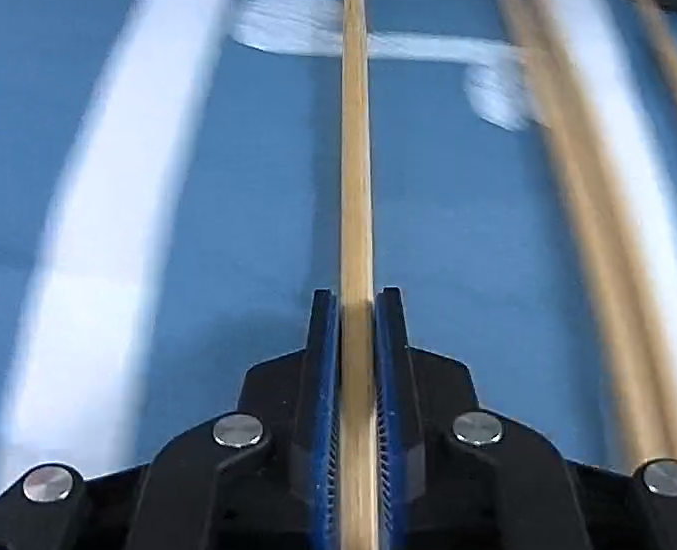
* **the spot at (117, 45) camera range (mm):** 168
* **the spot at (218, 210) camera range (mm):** 145
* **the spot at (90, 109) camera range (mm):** 156
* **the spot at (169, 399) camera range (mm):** 123
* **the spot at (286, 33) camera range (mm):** 173
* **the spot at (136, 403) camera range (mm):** 123
